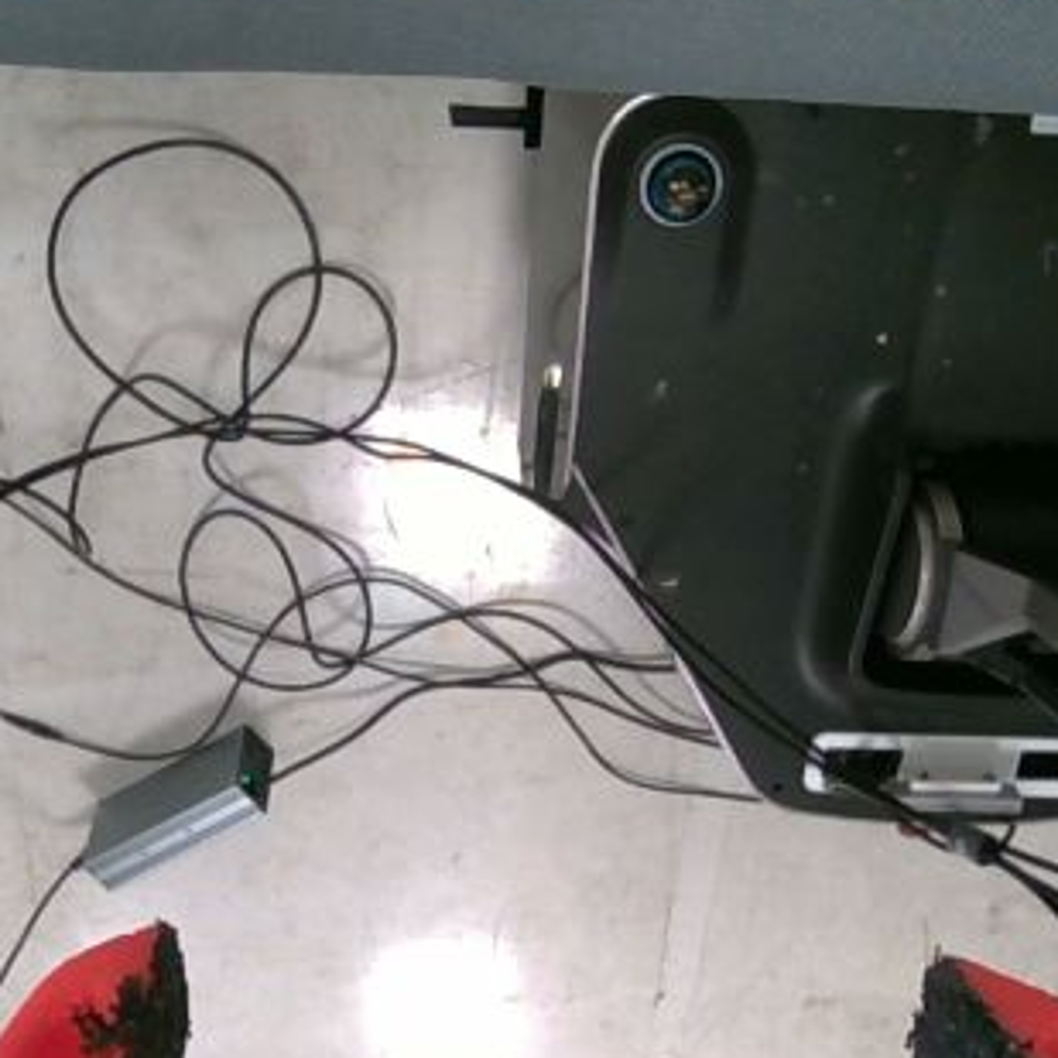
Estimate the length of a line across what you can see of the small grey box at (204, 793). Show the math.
True size: about 21.7 cm
Opposite edges: (87, 853), (273, 758)
Size in the image = sqrt((273 - 87)^2 + (853 - 758)^2) = 209 px
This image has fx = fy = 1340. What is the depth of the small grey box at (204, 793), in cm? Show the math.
Depth = focal length * true size / size in the image = 1340 * 21.7 / 209 = 139.1 cm
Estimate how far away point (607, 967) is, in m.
1.62
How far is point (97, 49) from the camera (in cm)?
20.4
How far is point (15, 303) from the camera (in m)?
1.11
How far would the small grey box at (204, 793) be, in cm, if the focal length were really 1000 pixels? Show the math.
Depth = focal length * true size / size in the image = 1000 * 21.7 / 209 = 103.8 cm
